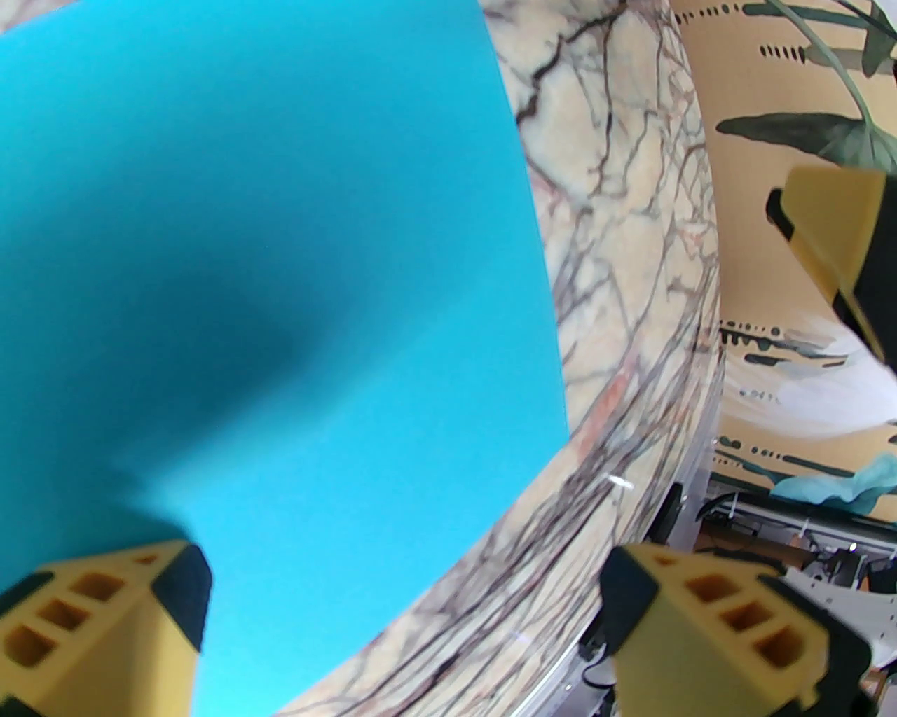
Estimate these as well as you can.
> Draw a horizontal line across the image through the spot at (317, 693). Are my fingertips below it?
No.
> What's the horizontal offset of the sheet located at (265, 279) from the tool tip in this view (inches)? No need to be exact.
Lining my fingers up with the sheet located at (265, 279) takes a sideways move of 1 in to the left.
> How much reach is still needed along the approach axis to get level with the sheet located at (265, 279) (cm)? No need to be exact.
The fingertips would come level with the sheet located at (265, 279) after a forward move of 3 cm.
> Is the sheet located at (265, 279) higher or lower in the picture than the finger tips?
The sheet located at (265, 279) is higher in the picture.
